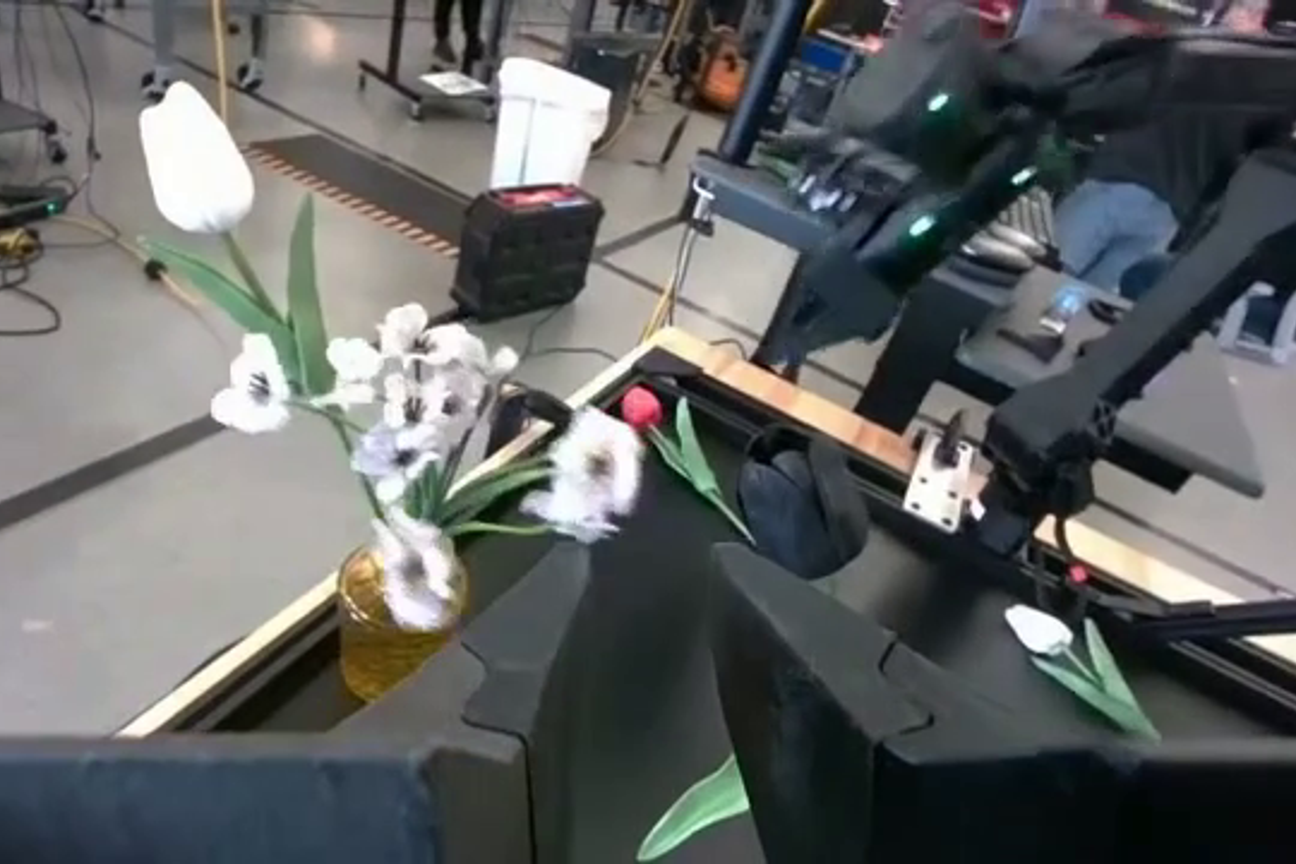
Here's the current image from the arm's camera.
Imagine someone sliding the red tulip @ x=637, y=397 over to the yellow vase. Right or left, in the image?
left
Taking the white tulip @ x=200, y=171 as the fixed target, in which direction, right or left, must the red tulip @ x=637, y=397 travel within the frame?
left
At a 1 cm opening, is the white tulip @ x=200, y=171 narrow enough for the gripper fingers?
No
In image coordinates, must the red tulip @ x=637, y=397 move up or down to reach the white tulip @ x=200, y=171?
up
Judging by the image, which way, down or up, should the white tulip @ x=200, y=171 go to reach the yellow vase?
down
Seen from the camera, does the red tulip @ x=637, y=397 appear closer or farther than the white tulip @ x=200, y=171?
farther
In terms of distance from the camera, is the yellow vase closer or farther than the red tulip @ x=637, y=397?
closer
